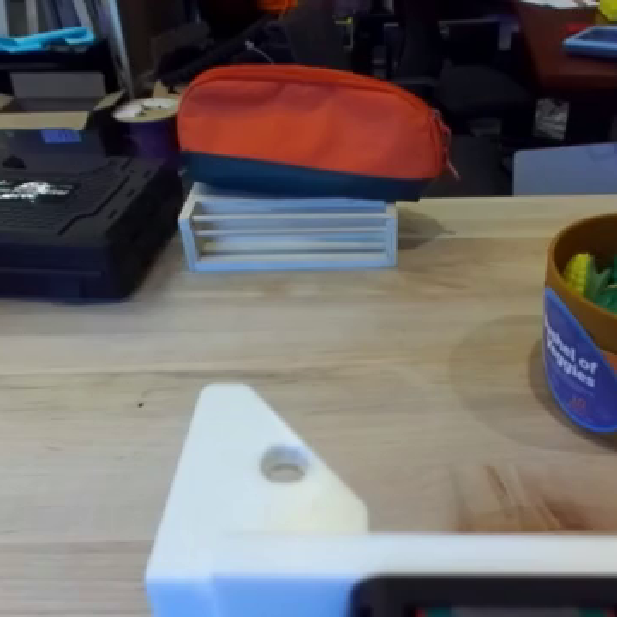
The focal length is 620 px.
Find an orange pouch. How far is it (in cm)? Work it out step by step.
Location: (307, 131)
Endpoints: (179, 118), (445, 145)
Apparent span = sqrt((445 - 179)^2 + (145 - 118)^2) = 267 px
Actual span: about 23.0 cm
Depth = focal length * actual span / apparent span = 620 * 23.0 / 267 = 53.4 cm
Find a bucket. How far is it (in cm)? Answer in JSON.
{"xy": [604, 388], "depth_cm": 35.6}
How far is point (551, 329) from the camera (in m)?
0.38
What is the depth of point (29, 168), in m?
0.58
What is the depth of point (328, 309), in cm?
50.3
